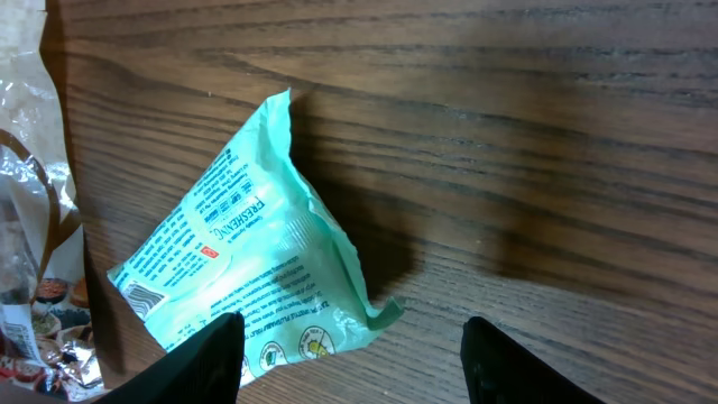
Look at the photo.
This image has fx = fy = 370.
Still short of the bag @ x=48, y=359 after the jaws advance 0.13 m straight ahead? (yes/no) no
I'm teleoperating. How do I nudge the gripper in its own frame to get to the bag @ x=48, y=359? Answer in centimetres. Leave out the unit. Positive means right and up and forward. -16.2, -8.4, 6.5
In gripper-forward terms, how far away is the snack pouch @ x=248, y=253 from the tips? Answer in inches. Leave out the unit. 1.0
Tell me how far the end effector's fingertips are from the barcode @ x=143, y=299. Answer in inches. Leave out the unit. 3.8
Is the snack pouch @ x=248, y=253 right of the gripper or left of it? left
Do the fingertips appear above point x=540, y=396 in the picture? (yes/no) yes
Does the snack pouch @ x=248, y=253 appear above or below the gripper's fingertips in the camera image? above
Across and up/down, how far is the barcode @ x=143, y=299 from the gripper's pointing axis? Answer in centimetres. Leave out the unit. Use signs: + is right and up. -8.5, -2.4
